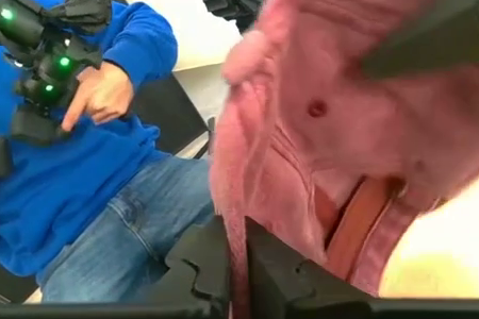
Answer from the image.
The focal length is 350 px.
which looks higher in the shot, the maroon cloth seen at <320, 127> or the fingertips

the maroon cloth seen at <320, 127>

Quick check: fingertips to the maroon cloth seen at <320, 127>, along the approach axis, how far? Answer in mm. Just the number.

51

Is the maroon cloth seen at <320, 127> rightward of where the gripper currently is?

yes

